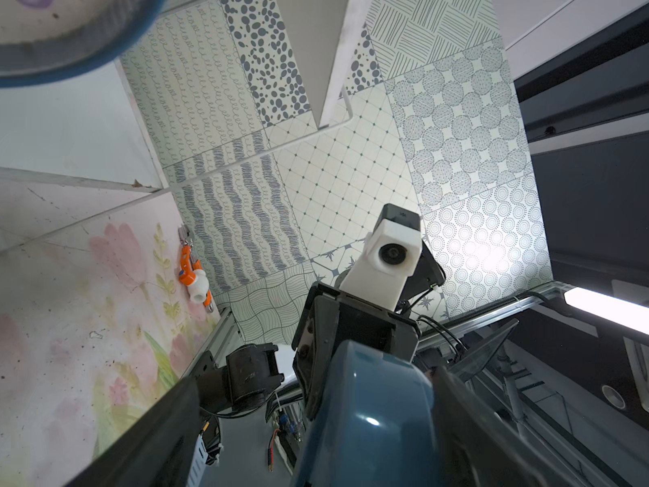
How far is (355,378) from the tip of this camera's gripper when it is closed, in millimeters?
15

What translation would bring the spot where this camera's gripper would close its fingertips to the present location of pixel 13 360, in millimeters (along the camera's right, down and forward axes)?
(-273, 49, 138)

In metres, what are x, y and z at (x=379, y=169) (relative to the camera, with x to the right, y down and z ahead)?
(0.149, -0.191, 0.752)

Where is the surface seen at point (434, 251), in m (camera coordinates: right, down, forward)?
(0.317, 0.020, 0.805)

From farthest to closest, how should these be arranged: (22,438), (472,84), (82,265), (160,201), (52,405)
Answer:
(472,84)
(160,201)
(82,265)
(52,405)
(22,438)

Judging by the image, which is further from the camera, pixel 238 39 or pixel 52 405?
pixel 238 39

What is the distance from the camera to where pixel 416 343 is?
21.5cm

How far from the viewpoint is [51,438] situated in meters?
0.246

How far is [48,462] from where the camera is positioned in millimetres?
239

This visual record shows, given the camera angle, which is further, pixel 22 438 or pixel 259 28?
pixel 259 28

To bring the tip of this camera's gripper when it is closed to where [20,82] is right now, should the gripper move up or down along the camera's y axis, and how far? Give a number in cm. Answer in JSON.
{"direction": "up", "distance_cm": 10.0}

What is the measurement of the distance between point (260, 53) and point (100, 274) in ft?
2.027

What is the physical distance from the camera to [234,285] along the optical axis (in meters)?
0.771

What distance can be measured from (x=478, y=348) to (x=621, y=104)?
2.548m

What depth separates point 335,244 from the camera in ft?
2.535

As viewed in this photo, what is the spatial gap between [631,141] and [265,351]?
9.825ft

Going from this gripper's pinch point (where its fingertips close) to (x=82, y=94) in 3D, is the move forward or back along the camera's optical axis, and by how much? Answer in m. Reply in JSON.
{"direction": "forward", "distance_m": 0.088}

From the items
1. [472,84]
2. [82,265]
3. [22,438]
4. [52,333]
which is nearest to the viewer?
[22,438]

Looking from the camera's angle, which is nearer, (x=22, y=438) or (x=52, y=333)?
(x=22, y=438)

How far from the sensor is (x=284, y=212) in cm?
75.1

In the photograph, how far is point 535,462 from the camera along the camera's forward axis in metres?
0.063

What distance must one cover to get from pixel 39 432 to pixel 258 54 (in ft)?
2.532

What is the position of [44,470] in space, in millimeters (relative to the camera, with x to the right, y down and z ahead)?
(-243, 185, 233)

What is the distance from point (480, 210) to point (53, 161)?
88.3cm

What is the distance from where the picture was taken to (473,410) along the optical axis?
0.078 metres

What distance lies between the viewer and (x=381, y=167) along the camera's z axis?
752 millimetres

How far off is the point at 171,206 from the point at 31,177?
545mm
